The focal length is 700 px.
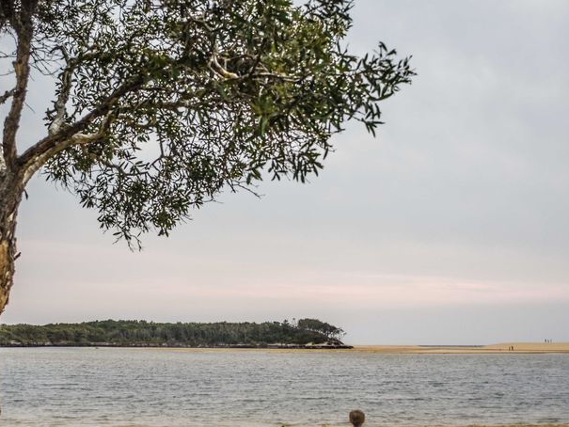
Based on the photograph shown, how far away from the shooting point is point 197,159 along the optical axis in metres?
13.6

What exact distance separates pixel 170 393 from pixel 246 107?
1902 inches

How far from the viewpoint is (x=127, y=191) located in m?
14.3

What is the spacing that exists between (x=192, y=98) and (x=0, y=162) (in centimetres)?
339

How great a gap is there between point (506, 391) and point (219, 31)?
5654 cm

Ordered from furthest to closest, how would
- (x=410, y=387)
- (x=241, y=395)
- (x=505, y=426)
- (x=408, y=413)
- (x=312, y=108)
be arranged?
(x=410, y=387) > (x=241, y=395) > (x=408, y=413) > (x=505, y=426) > (x=312, y=108)

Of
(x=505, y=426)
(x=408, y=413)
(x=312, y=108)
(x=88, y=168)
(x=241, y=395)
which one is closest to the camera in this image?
(x=312, y=108)

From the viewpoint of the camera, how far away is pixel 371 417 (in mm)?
37565

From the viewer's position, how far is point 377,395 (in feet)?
180

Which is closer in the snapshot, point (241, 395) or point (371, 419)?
point (371, 419)

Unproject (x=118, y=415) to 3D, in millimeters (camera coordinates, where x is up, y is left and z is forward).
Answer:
(-10952, 8989, 37459)

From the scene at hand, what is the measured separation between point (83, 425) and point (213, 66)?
27.5 meters

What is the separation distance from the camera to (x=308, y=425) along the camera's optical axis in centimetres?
3281

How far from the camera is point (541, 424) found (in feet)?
107

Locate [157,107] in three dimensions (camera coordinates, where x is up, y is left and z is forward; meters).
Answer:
(1.67, 2.01, 11.11)

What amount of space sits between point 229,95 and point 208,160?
444 cm

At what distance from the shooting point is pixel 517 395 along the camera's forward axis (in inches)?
2157

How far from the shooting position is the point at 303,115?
8.33 metres

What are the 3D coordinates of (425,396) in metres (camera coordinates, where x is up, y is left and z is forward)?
(-14.09, -10.86, 53.43)

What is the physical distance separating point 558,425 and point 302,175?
88.4ft

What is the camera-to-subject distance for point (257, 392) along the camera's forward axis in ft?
184

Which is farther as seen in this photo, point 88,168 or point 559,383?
point 559,383

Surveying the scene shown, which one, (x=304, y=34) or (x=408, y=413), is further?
(x=408, y=413)
